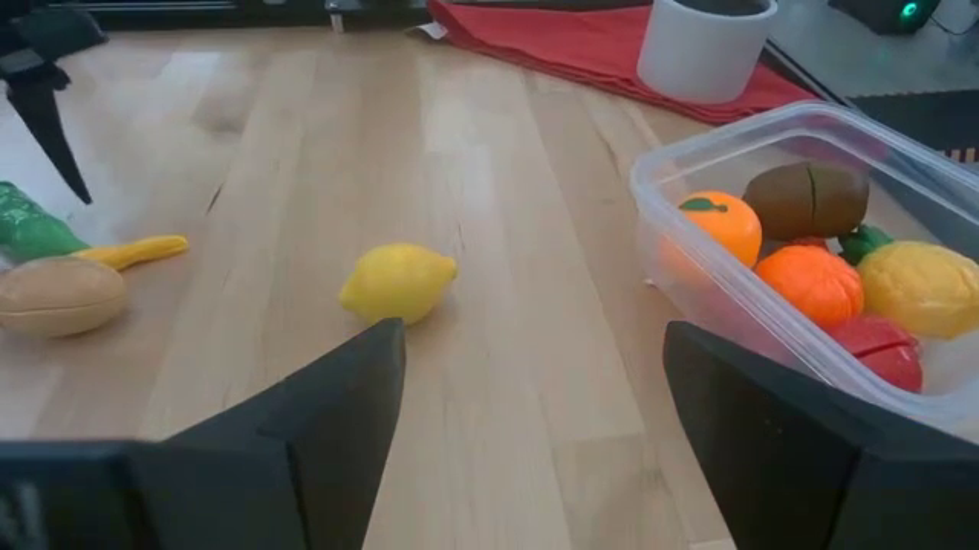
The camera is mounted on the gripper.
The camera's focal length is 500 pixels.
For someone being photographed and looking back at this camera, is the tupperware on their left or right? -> left
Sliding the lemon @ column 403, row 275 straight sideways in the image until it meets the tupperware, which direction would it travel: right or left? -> right
